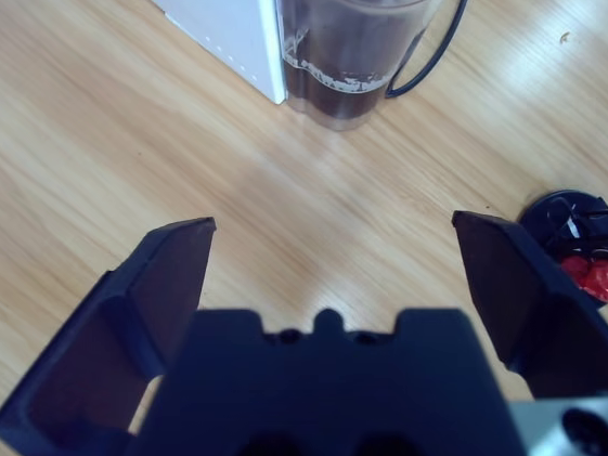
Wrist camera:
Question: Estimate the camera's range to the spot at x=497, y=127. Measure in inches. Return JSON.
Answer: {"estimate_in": 11.2}

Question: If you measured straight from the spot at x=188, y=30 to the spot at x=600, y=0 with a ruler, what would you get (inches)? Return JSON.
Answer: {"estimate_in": 15.9}

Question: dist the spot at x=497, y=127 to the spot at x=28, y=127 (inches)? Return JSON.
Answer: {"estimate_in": 15.9}

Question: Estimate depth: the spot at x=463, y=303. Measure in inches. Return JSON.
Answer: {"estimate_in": 10.6}

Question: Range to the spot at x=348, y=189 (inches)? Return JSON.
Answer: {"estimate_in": 10.9}

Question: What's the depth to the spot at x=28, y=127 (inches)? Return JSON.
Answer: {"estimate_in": 10.9}

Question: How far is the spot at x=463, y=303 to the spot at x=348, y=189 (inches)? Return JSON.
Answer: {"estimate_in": 5.6}

